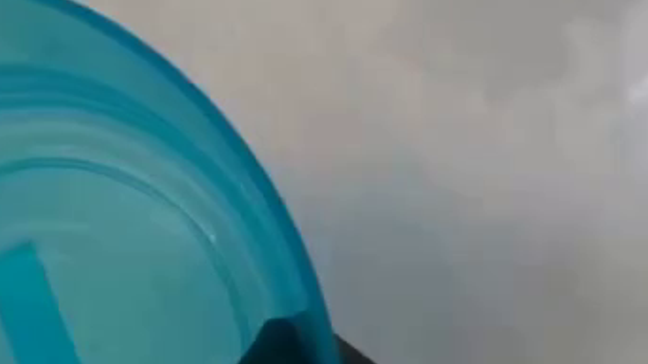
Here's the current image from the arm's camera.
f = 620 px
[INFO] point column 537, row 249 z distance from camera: 0.140 metres
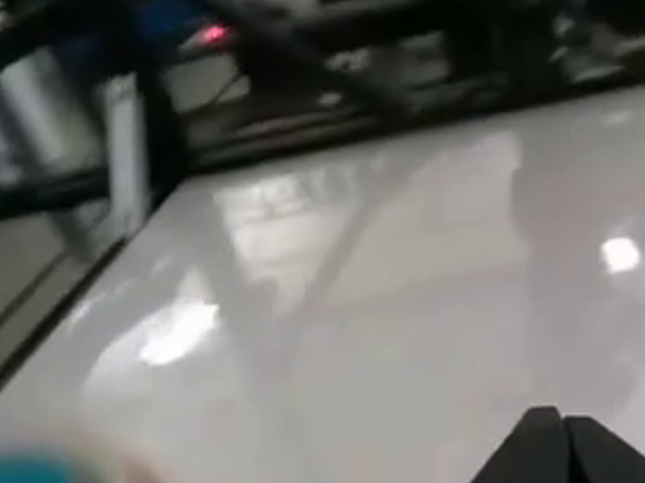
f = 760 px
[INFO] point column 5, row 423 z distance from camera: 0.415 metres
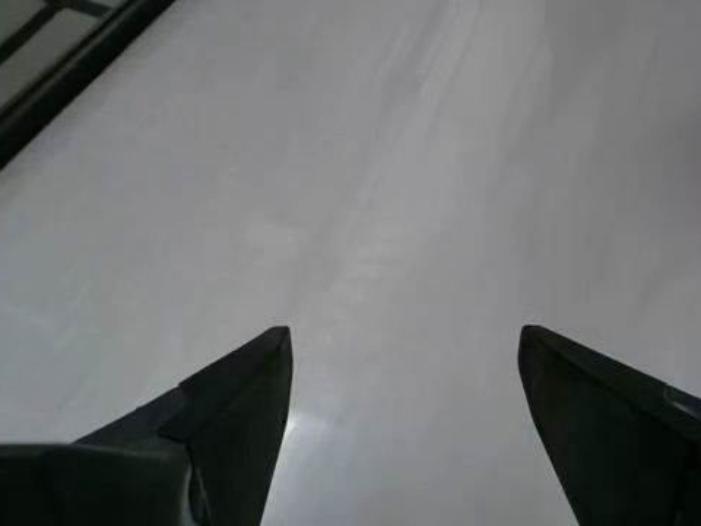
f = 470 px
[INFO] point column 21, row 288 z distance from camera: 0.306 metres
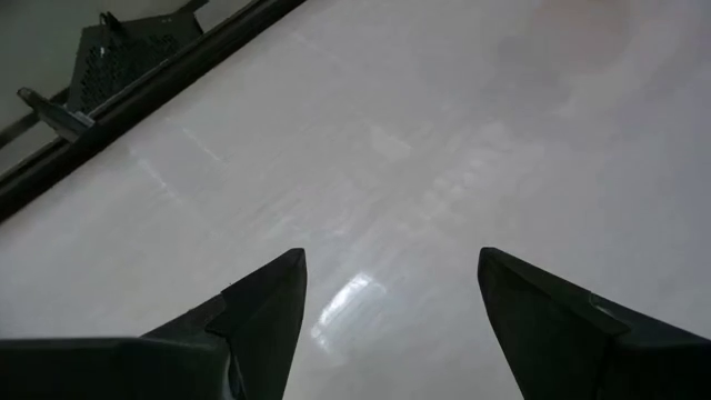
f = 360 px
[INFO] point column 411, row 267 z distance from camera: 0.262 metres
